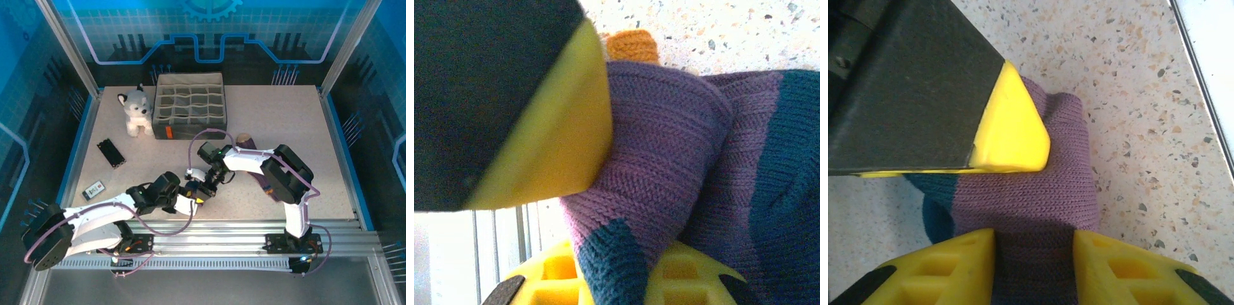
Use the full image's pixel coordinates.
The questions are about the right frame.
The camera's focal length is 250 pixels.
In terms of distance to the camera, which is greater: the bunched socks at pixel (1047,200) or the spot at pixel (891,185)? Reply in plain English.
It's the spot at pixel (891,185).
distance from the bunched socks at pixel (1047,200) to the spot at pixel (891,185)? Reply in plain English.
Just about 163 millimetres.
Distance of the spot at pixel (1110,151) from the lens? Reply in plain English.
About 116 millimetres from the camera.
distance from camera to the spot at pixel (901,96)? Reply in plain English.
I'd estimate 62 millimetres.
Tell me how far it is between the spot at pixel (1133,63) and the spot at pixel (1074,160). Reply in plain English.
I get 52 millimetres.
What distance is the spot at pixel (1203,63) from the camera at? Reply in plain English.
Roughly 97 millimetres.
